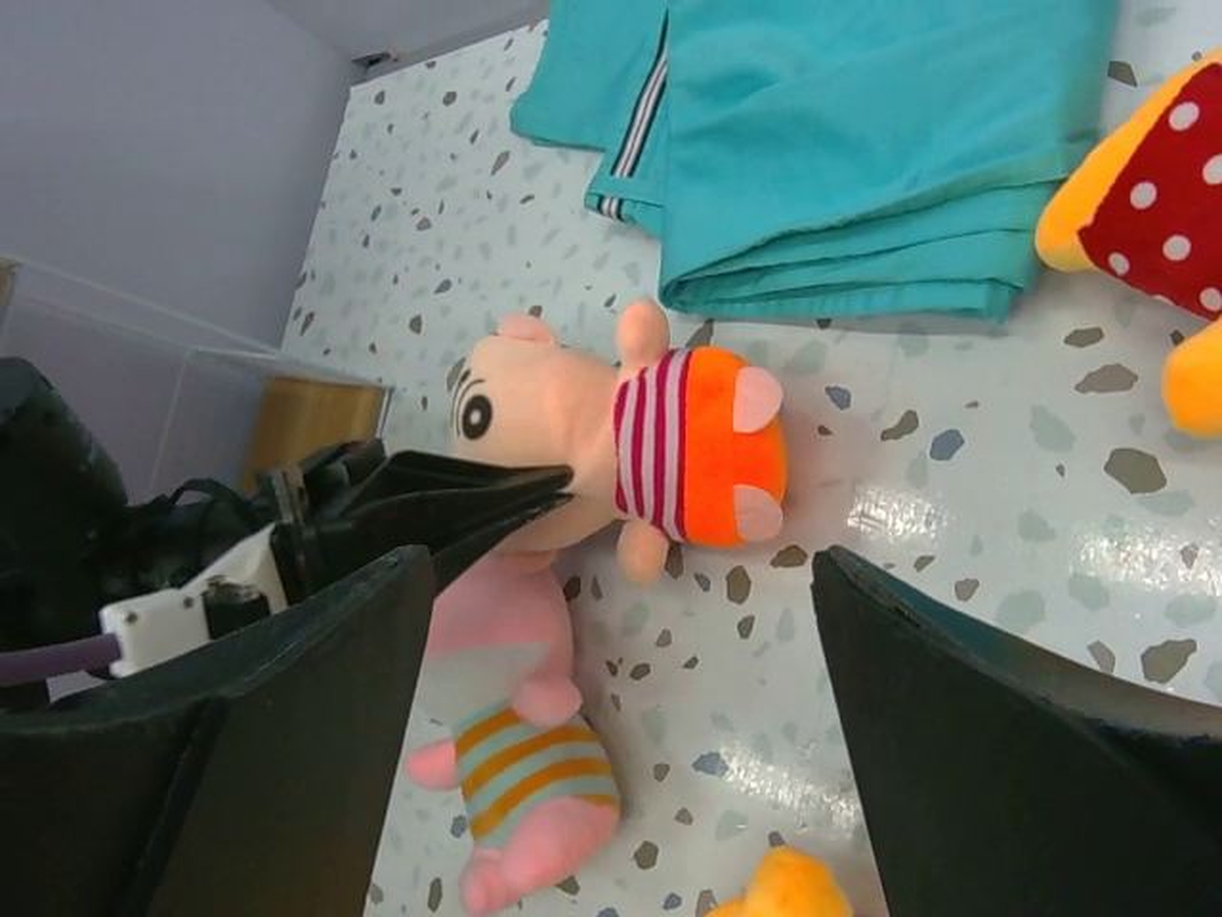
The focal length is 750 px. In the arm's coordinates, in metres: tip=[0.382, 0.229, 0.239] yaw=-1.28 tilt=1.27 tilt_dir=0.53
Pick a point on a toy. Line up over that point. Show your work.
Toy: pixel (669, 438)
Where the gripper would land: (942, 642)
Offset right in the picture ≈ -0.081 m
Offset up in the picture ≈ 0.085 m
Picture right, in the arm's axes = (cos(yaw), sin(yaw)) = (cos(-1.28), sin(-1.28)) = (0.287, -0.958)
Picture up, in the arm's axes = (-sin(yaw), cos(yaw)) = (0.958, 0.287)
Move = offset right · picture right + offset up · picture up = -0.081 · (0.287, -0.958) + 0.085 · (0.958, 0.287) = (0.058, 0.102) m
Goal = tip + move = (0.382, 0.229) + (0.058, 0.102) = (0.440, 0.331) m
Distance to move = √(0.058² + 0.102²) = 0.117 m
Already lined up (within 0.02 m)? 0.117 ≥ 0.02, so no
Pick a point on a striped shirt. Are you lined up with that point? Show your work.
Striped shirt: pixel (652, 402)
Where the gripper would land: (942, 642)
Offset right in the picture ≈ -0.087 m
Offset up in the picture ≈ 0.102 m
Picture right, in the arm's axes = (cos(yaw), sin(yaw)) = (cos(-1.28), sin(-1.28)) = (0.287, -0.958)
Picture up, in the arm's axes = (-sin(yaw), cos(yaw)) = (0.958, 0.287)
Move = offset right · picture right + offset up · picture up = -0.087 · (0.287, -0.958) + 0.102 · (0.958, 0.287) = (0.073, 0.113) m
Goal = tip + move = (0.382, 0.229) + (0.073, 0.113) = (0.455, 0.342) m
Distance to move = √(0.073² + 0.113²) = 0.135 m
Lined up (within 0.02 m)? 0.135 ≥ 0.02, so no
